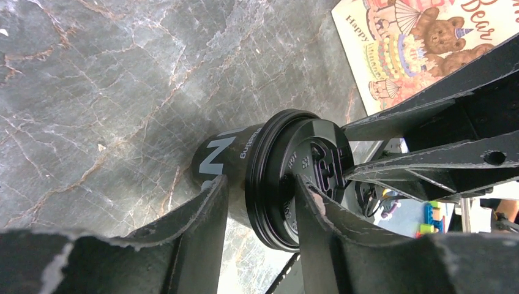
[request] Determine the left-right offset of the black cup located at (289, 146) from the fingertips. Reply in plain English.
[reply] The horizontal offset in the image from the tool tip to the black cup located at (289, 146) is 16 millimeters to the right.
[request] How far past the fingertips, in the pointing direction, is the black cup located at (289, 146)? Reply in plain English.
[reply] The gripper's remaining advance to be level with the black cup located at (289, 146) is 11 millimeters.
